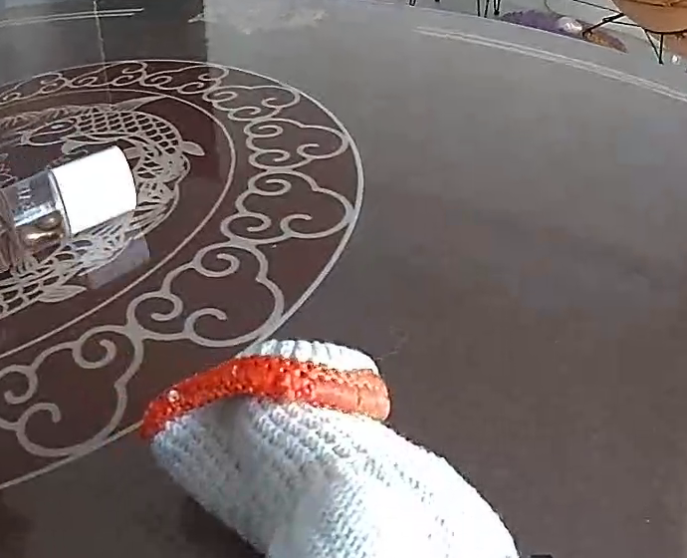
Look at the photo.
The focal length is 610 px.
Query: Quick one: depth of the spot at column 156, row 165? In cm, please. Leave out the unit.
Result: 26.6
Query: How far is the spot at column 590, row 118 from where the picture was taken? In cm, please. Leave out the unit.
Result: 31.7
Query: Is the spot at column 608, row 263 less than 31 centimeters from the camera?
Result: yes
